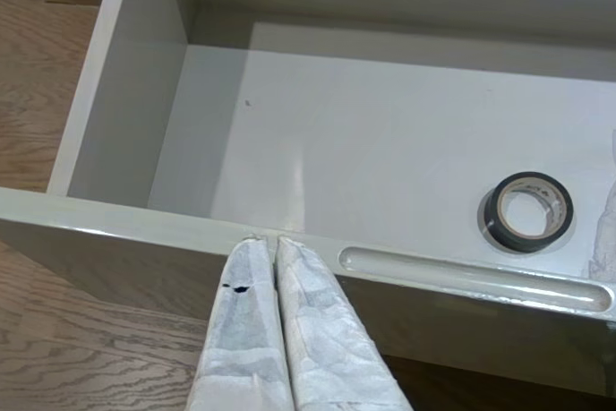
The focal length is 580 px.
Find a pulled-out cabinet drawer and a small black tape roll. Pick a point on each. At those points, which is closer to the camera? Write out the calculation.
Pulled-out cabinet drawer: pixel (285, 115), depth ≈ 54.5 cm
Small black tape roll: pixel (539, 184), depth ≈ 48.1 cm
Comparison: 48.1 < 54.5
Answer: small black tape roll
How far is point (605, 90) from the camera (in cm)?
50.2
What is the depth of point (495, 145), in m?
0.506
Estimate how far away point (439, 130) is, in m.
0.518
